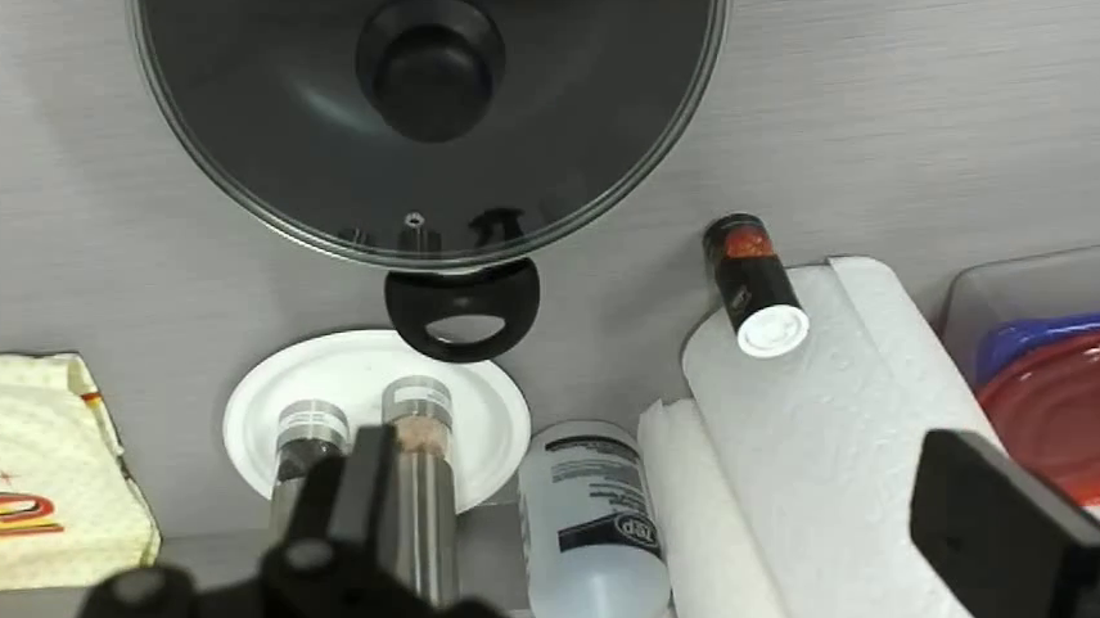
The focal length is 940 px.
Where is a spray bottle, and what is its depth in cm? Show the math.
Location: (596, 519)
Endpoints: (525, 556), (658, 540)
Span in pixels = sqrt((658 - 525)**2 + (556 - 540)**2) = 134 px
Physical span ~ 9.5 cm
Distance = focal length * physical span / span in pixels = 940 * 9.5 / 134 = 66.6 cm
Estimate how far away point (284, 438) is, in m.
0.699
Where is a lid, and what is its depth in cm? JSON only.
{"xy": [577, 121], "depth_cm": 47.0}
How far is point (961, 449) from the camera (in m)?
0.148
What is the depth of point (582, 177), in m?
0.474
